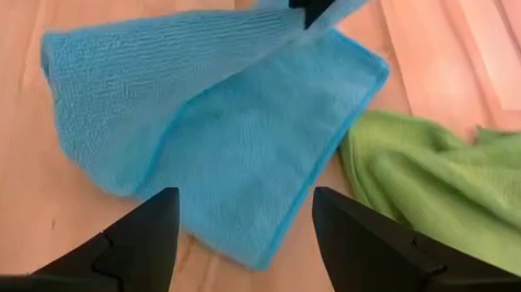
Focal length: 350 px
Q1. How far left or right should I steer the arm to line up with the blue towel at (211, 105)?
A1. 16 millimetres to the left

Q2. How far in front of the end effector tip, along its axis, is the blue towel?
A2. 129 millimetres

